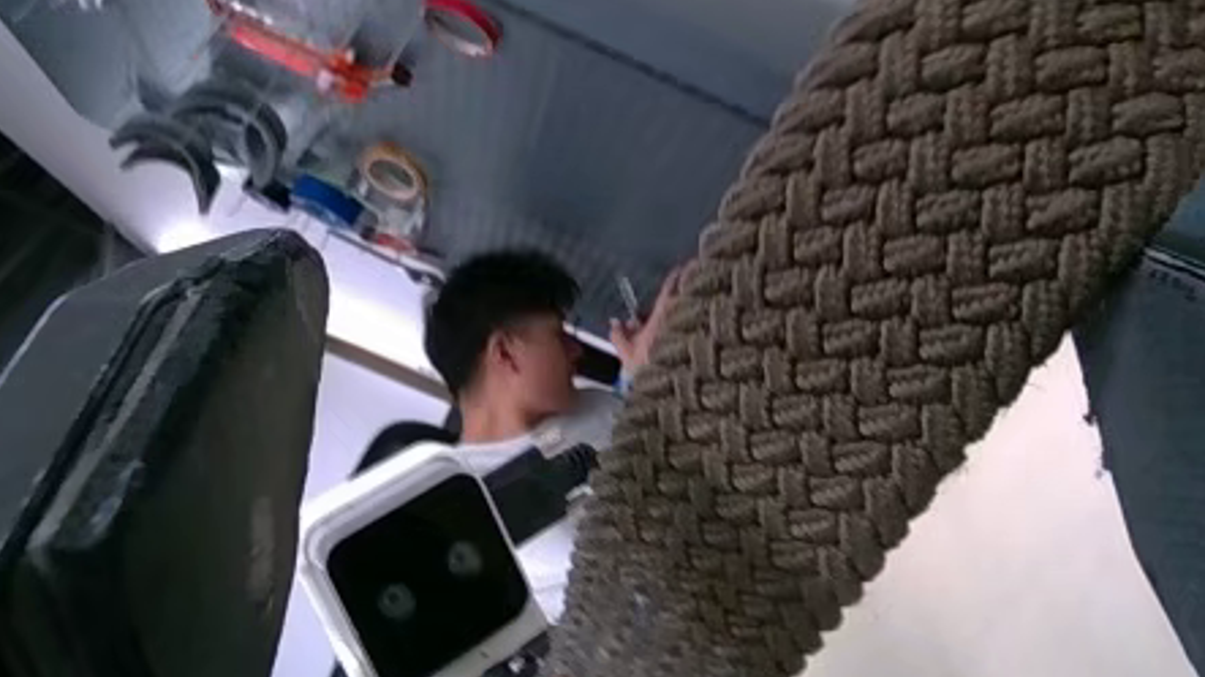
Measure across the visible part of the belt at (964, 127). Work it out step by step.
True size ~ 2.9 cm
Edge pixels: (839, 28), (1130, 260)
Size in pixels = sqrt((1130 - 839)**2 + (260 - 28)**2) = 372 px
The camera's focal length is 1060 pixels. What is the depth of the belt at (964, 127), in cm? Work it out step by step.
Depth = focal length * true size / size in pixels = 1060 * 2.9 / 372 = 8.3 cm
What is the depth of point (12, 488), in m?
0.057
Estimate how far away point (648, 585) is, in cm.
10.2
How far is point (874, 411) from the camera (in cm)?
8.8
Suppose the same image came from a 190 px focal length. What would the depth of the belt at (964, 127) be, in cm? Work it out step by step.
Depth = focal length * true size / size in pixels = 190 * 2.9 / 372 = 1.5 cm
